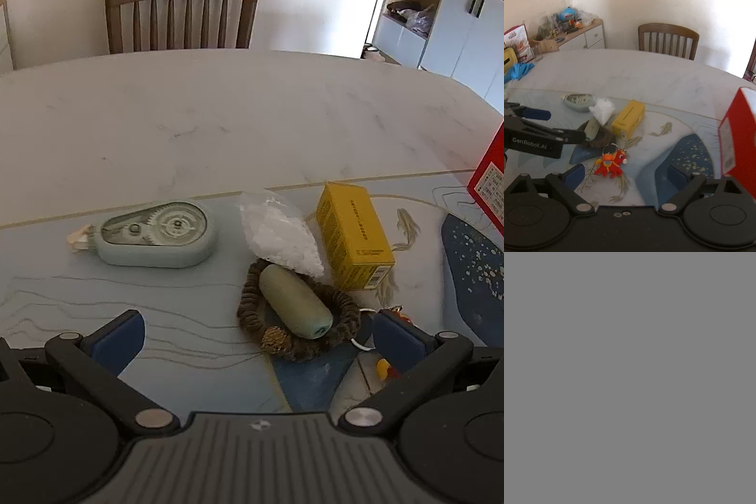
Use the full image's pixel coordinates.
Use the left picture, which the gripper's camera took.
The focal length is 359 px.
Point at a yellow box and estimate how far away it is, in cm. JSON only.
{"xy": [353, 234], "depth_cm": 22.0}
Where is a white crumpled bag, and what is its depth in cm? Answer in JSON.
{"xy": [279, 232], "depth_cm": 21.6}
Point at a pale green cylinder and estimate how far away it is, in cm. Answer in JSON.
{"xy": [295, 301], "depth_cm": 19.3}
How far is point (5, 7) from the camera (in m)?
0.702
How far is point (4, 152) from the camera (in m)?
0.274
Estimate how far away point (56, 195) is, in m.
0.249
